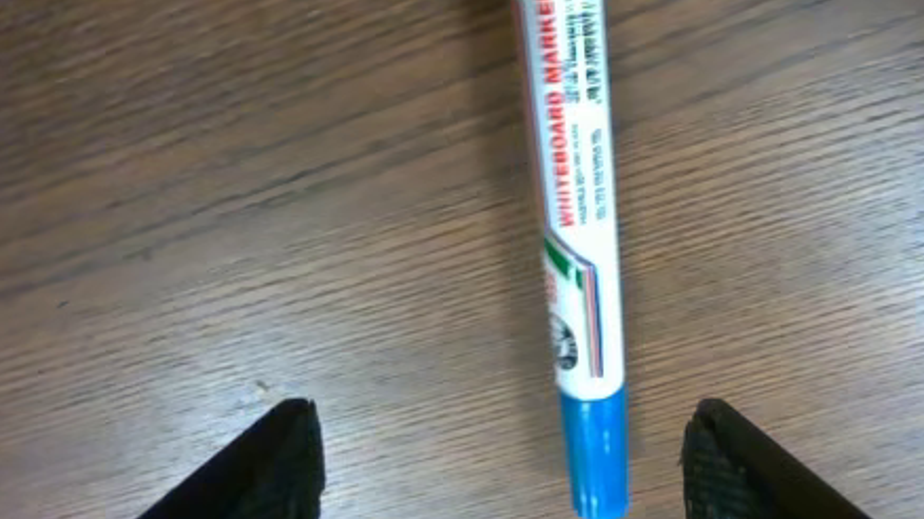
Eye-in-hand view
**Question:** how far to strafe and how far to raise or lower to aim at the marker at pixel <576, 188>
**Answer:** 0.5 inches to the right, then 0.7 inches up

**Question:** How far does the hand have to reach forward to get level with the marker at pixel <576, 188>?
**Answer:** 1.7 inches

